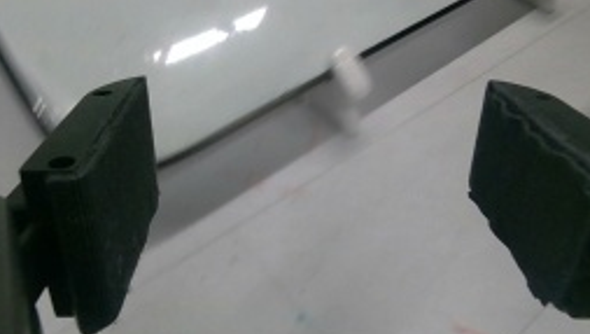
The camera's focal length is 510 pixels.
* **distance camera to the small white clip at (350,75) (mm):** 205
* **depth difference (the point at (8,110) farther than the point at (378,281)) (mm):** 42
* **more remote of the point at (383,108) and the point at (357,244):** point at (383,108)
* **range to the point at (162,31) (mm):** 174
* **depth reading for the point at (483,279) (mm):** 185
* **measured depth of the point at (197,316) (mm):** 168
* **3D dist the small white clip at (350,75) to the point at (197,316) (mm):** 109
